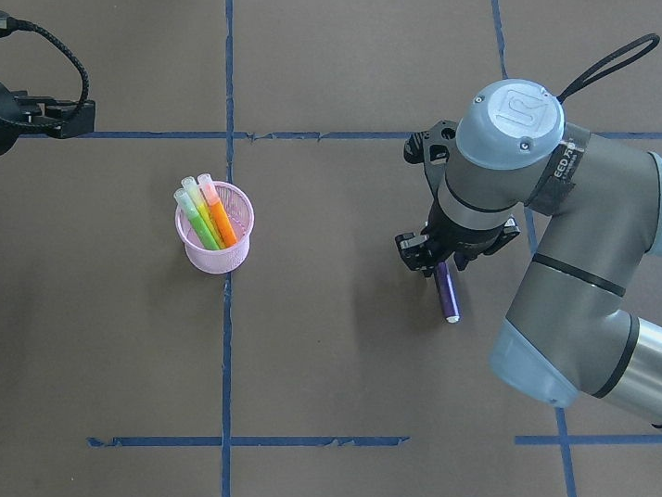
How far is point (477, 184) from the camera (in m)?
0.572
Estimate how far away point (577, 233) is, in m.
0.520
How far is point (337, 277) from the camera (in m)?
0.827
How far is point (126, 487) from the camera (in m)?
0.738
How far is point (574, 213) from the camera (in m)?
0.525
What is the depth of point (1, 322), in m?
0.801
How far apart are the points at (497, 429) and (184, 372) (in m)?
0.376
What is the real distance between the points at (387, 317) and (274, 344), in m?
0.145
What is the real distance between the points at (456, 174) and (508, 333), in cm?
14.6
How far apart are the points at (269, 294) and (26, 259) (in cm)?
31.4
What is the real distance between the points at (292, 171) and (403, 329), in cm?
25.4
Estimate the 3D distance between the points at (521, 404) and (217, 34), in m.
0.641
